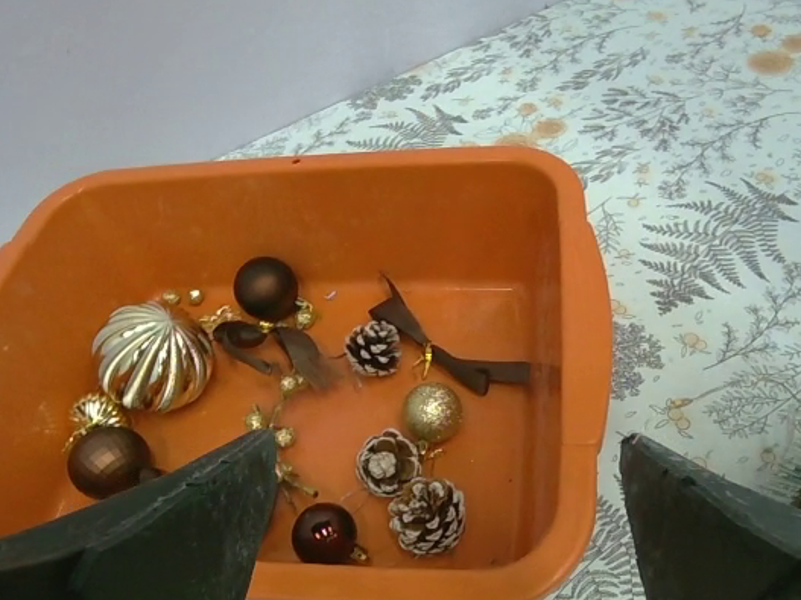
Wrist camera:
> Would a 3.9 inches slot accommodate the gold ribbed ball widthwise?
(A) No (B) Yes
(B) Yes
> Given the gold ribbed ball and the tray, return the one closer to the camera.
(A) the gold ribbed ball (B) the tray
(B) the tray
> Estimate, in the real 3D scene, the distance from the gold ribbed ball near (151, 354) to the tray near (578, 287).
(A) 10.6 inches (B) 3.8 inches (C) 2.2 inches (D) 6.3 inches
(A) 10.6 inches
